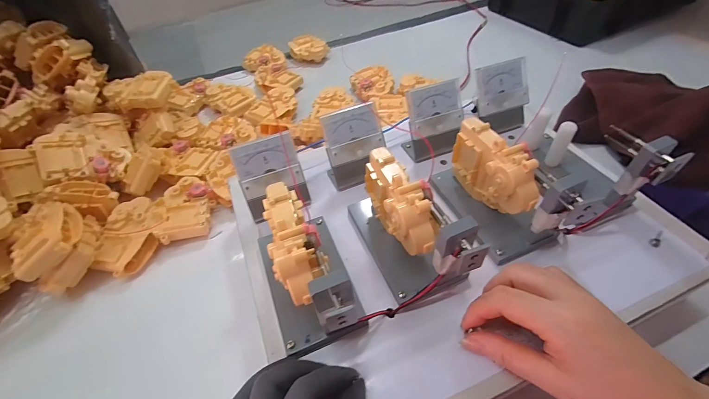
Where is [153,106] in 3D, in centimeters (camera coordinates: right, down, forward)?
(-30.0, -13.9, 49.0)

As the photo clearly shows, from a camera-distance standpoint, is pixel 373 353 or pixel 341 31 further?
pixel 341 31

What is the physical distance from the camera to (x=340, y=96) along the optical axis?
578mm

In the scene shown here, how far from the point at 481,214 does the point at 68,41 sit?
0.59 m

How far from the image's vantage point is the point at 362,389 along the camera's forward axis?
0.23m

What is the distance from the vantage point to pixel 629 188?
11.82 inches

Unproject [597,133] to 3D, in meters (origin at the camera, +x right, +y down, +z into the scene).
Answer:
(0.364, -0.098, 0.493)

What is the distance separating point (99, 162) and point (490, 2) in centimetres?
92.0

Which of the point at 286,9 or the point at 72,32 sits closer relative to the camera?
the point at 72,32

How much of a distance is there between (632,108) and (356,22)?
2.279 ft

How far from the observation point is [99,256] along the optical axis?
38.5 centimetres

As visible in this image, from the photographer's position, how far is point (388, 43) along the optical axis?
2.307 feet

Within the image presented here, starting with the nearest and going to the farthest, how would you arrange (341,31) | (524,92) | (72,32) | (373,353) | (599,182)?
(373,353)
(599,182)
(524,92)
(72,32)
(341,31)

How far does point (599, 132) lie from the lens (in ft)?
1.61

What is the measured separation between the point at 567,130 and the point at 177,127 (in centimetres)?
54.7

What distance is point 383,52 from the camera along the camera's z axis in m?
0.71

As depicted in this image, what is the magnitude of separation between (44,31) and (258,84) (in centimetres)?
30.8

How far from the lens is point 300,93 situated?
0.67 m

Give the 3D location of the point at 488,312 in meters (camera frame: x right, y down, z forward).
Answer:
(0.097, 0.081, 0.237)

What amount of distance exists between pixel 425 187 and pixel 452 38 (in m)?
0.57

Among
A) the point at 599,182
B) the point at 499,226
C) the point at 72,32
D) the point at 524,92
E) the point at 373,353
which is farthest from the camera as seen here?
the point at 72,32

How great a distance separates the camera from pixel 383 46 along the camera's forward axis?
0.70 meters
